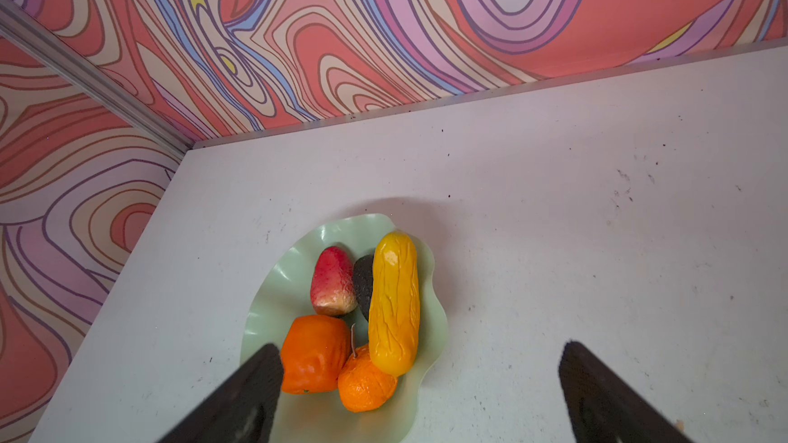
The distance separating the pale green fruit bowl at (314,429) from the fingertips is 26.8 cm.
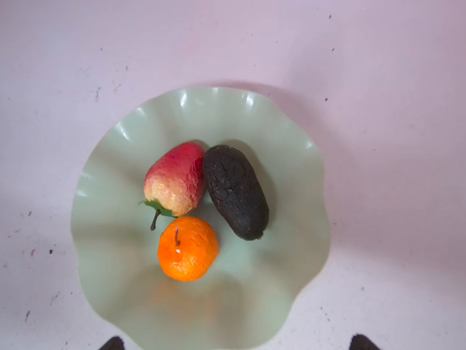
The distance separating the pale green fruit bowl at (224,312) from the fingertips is 12.1 cm.
